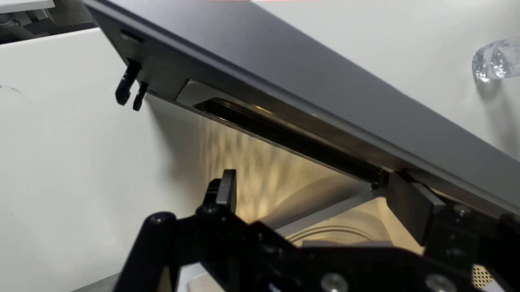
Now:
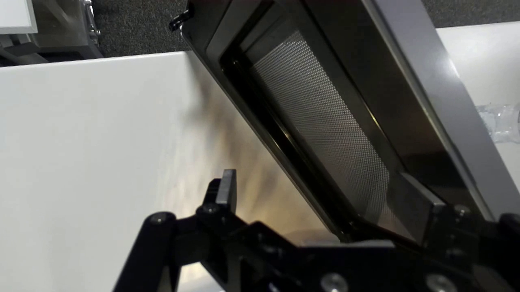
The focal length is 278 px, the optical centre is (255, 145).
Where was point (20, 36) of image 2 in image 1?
[36, 12]
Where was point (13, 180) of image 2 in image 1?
[70, 145]
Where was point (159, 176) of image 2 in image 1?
[200, 132]
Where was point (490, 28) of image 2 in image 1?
out of view
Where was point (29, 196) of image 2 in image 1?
[86, 159]
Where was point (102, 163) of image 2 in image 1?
[147, 124]
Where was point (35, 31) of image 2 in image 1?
[52, 4]
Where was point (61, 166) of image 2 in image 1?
[110, 129]
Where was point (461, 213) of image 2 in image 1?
on the gripper
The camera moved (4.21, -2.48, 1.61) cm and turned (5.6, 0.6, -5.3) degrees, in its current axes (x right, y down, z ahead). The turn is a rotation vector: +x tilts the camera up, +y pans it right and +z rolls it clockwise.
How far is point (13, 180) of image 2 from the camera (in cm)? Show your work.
Match in image 1: (70, 145)
Lens distortion: small
Corrected for the turn = (70, 145) rotated by (-5.6, -0.6, 5.3) degrees = (65, 155)
Parallax in x = 65 - 13 = 52 px
Pixels from centre = 65 - 255 = -190 px
Depth = (focal length * move right - pixels from centre * move ahead) / parallax = (278 * 4.21 - (-190) * 1.61) / 52 = (1170.38 - (-305.9)) / 52 = 1476.28 / 52 = 28.4 cm
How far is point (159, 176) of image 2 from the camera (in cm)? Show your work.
Match in image 1: (200, 132)
Lens distortion: small
Corrected for the turn = (200, 132) rotated by (-5.6, -0.6, 5.3) degrees = (197, 154)
Parallax in x = 197 - 159 = 38 px
Pixels from centre = 197 - 255 = -58 px
Depth = (focal length * move right - pixels from centre * move ahead) / parallax = (278 * 4.21 - (-58) * 1.61) / 38 = (1170.38 - (-93.38)) / 38 = 1263.76 / 38 = 33.3 cm
